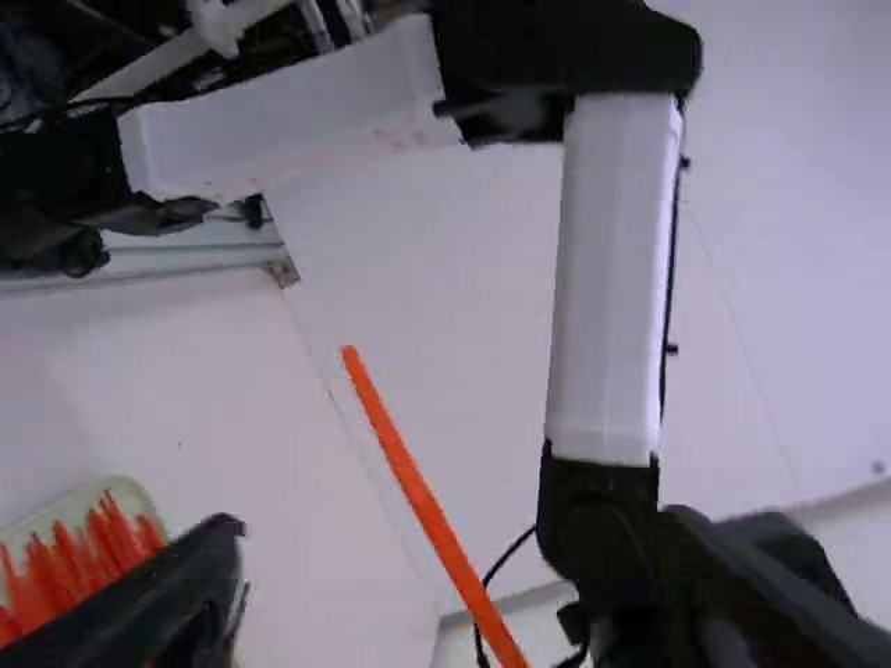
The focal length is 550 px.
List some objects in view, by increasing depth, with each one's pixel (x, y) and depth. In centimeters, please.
orange strip: [67, 557], 38.0 cm
orange strip: [119, 551], 41.8 cm
orange strip: [124, 536], 42.7 cm

